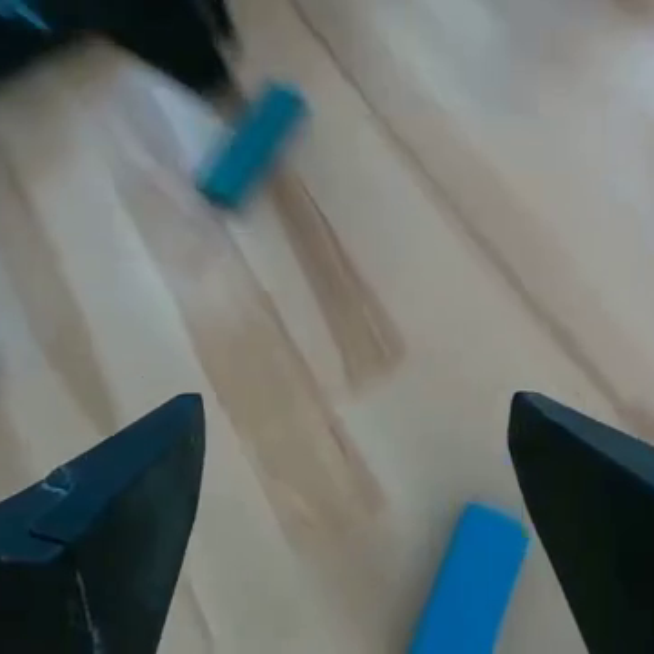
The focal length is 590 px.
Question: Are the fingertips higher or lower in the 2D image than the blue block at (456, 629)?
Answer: higher

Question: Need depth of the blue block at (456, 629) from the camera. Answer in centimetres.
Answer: 20.8

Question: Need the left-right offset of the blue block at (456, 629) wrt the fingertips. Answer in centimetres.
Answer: right 4.0

